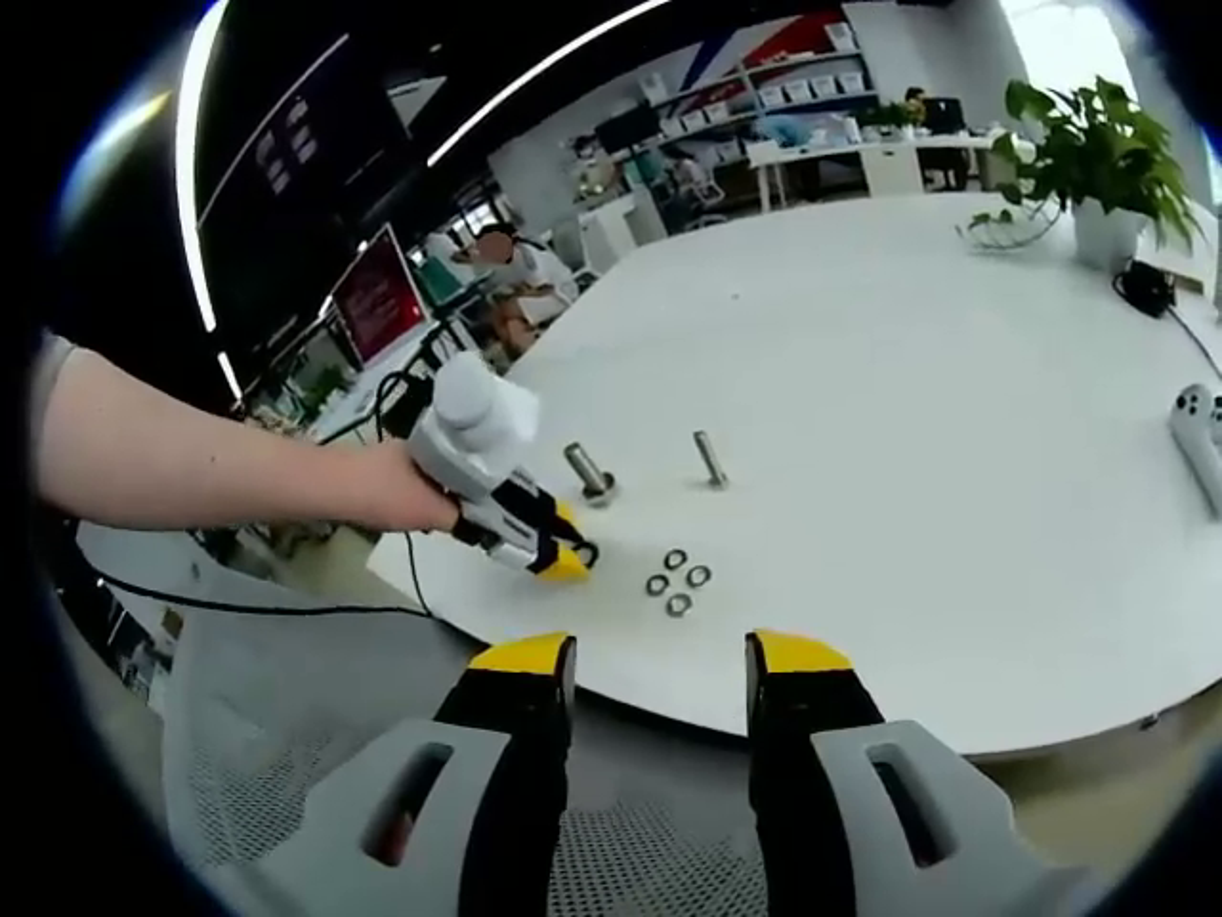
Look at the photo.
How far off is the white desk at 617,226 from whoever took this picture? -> Seen from the camera, the white desk at 617,226 lies at a depth of 129.6 in.
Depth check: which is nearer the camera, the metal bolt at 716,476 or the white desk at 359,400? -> Looking at the metal bolt at 716,476 and the white desk at 359,400, what sits nearer the lens is the metal bolt.
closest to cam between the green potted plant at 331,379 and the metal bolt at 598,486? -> Of the green potted plant at 331,379 and the metal bolt at 598,486, the one in front from the camera's view is the metal bolt.
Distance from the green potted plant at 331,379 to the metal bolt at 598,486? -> A string stretched from the metal bolt at 598,486 to the green potted plant at 331,379 would measure 124.5 in.
